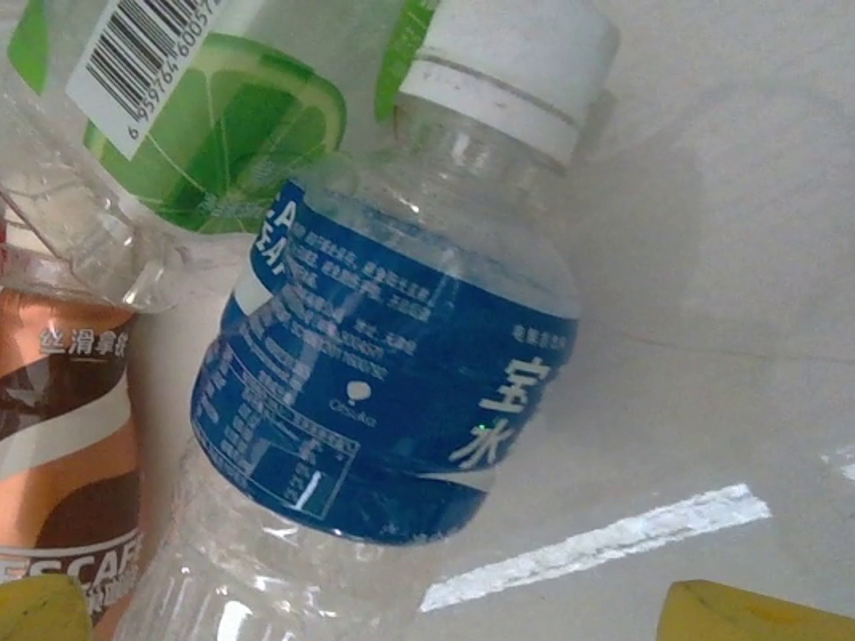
If a cursor that belongs on the brown Nescafe bottle at (48, 480) sat on the blue-labelled bottle at (385, 410) instead, which way would it be off, right or left? Return JSON. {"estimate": "right"}
To set a block down between the brown Nescafe bottle at (48, 480) and the lime-labelled bottle at (200, 112) in the image, which side of the lime-labelled bottle at (200, 112) should it go on, left or right? Return JSON. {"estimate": "left"}
Suppose the blue-labelled bottle at (385, 410) stays put and the lime-labelled bottle at (200, 112) gets nudged toward it. Seen from the camera, does the lime-labelled bottle at (200, 112) slide left or right? Return JSON. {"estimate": "right"}
Of the statements the brown Nescafe bottle at (48, 480) is nearer or the lime-labelled bottle at (200, 112) is nearer, regarding closeness to the lens, which one is an error? Return JSON. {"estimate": "the brown Nescafe bottle is nearer"}
Towing the blue-labelled bottle at (385, 410) and the brown Nescafe bottle at (48, 480) away from the lens together, is the brown Nescafe bottle at (48, 480) the trailing one? Return JSON. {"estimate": "no"}
